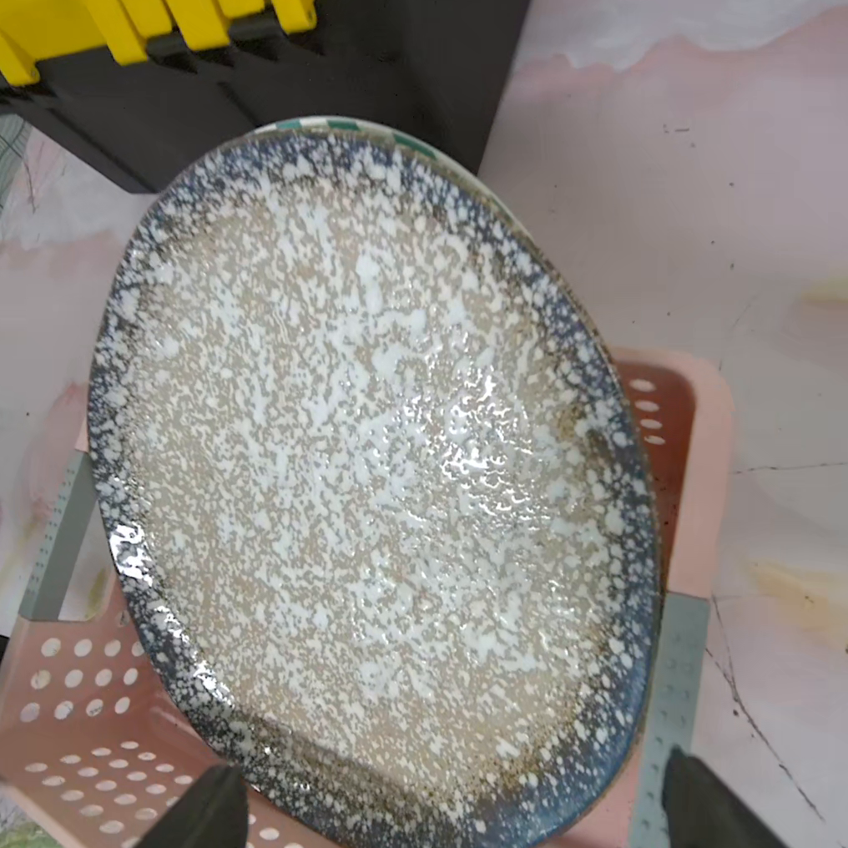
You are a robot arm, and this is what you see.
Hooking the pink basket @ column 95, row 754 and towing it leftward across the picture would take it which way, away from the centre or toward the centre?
Away from the centre
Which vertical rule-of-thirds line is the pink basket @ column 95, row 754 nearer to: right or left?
Left
